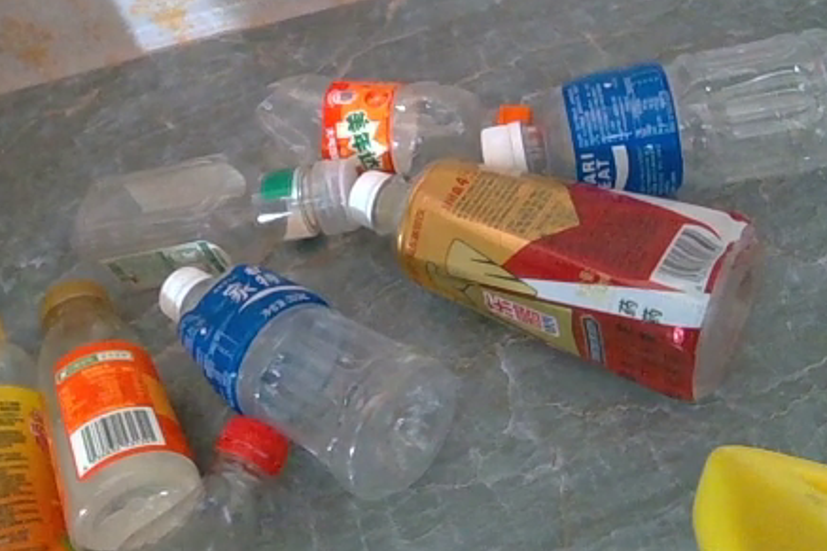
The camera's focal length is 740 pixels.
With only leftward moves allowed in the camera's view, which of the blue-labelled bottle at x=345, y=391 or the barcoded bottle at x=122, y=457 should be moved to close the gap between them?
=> the blue-labelled bottle
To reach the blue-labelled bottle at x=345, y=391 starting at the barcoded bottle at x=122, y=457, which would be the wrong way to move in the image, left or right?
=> left
